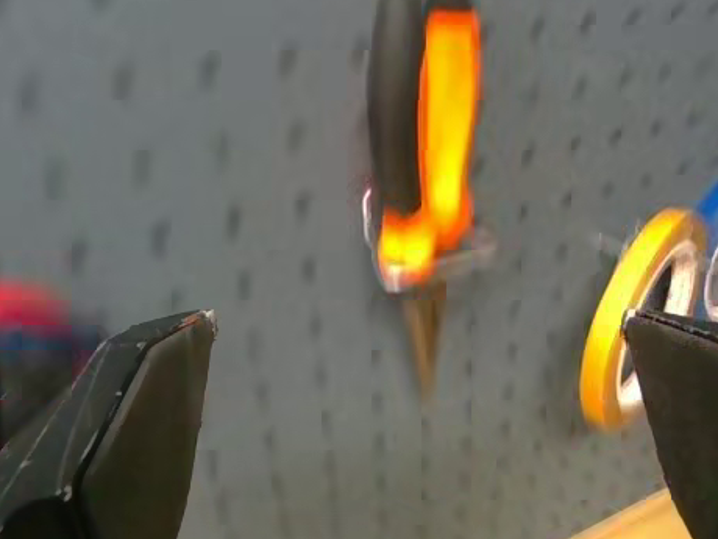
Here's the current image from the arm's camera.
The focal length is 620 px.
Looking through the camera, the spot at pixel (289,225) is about 20.0 cm away.
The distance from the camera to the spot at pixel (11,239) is 16.7 cm.
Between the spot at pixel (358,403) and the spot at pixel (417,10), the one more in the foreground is the spot at pixel (417,10).
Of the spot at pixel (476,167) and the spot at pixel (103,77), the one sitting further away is the spot at pixel (476,167).
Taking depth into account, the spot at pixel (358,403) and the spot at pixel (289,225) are 8.7 cm apart.
